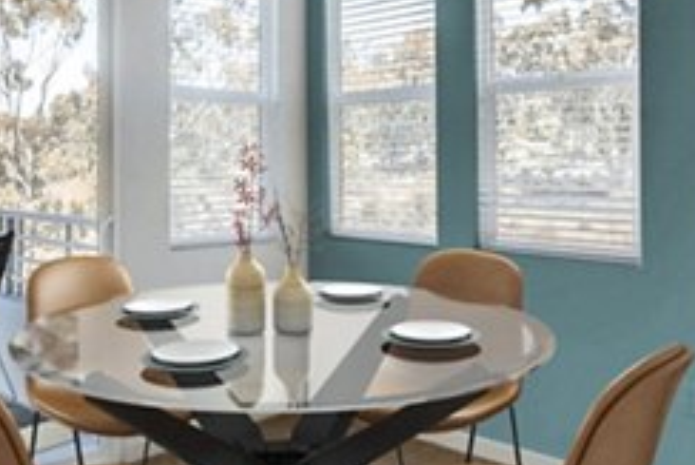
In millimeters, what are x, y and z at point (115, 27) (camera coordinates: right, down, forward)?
(-1045, -920, 3413)

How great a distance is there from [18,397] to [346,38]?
2.44 metres

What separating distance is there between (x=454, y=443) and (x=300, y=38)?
88.4 inches

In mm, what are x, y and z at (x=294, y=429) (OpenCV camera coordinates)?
(-148, 502, 2119)

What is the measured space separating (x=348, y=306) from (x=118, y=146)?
4.76 feet

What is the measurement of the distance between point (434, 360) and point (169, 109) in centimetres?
221

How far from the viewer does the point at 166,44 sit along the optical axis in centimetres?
367

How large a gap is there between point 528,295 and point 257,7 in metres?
2.02

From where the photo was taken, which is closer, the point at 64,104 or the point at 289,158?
the point at 64,104

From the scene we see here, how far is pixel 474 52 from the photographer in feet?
12.4

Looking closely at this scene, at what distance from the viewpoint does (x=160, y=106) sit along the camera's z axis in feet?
12.0

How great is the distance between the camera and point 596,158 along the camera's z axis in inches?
136

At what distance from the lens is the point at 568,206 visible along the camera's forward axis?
11.7 ft

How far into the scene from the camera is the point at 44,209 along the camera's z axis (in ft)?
10.7

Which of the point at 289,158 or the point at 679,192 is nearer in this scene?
the point at 679,192

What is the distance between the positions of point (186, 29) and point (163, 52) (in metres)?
0.22

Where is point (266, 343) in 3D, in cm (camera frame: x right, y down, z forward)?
(-23, 29, 217)

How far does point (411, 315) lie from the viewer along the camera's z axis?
253cm

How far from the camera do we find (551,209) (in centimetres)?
362

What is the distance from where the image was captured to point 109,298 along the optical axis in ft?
9.80
